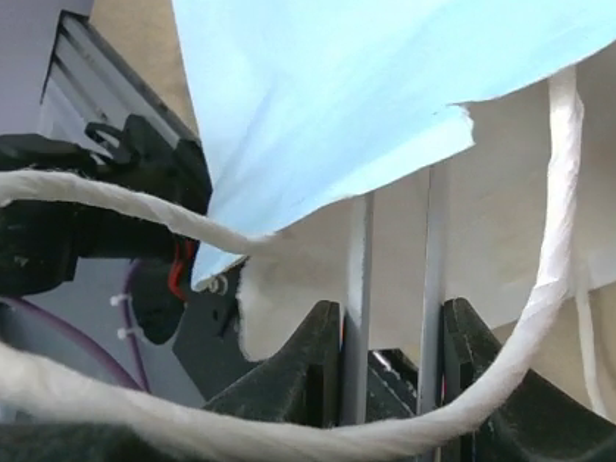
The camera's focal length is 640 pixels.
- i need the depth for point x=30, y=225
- It's about 37.3 cm away.
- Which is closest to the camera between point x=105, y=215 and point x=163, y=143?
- The closer one is point x=105, y=215.
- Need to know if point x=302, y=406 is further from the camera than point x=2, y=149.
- nope
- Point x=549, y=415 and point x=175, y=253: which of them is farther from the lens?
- It would be point x=175, y=253.
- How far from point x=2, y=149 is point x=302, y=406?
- 33.4 cm
